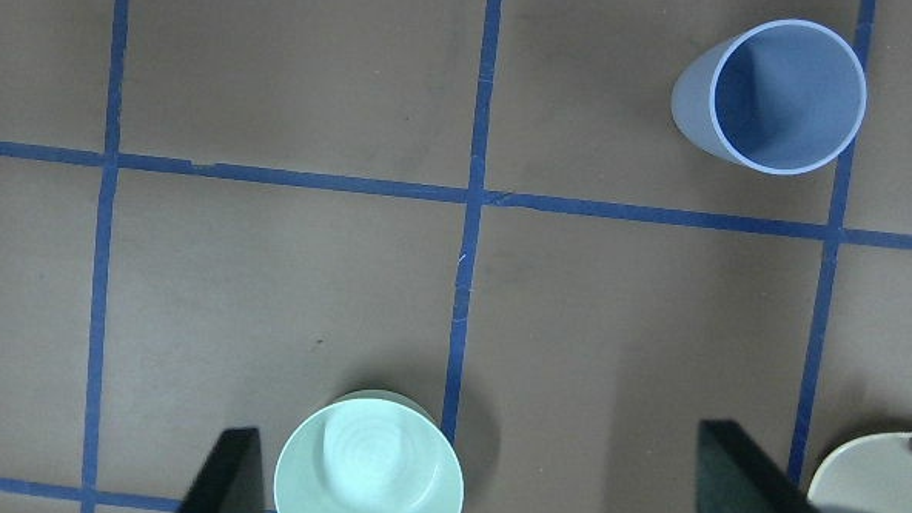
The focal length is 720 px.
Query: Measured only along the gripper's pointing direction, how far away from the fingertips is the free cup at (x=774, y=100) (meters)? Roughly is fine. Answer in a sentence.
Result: Only counting the approach direction, the free cup at (x=774, y=100) is forward of the fingertip plane by 0.29 m.
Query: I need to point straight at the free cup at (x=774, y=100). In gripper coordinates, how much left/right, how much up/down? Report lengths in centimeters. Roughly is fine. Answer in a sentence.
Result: The alignment correction needed for the free cup at (x=774, y=100) in the end effector's frame is 20 cm to the right and 8 cm up.
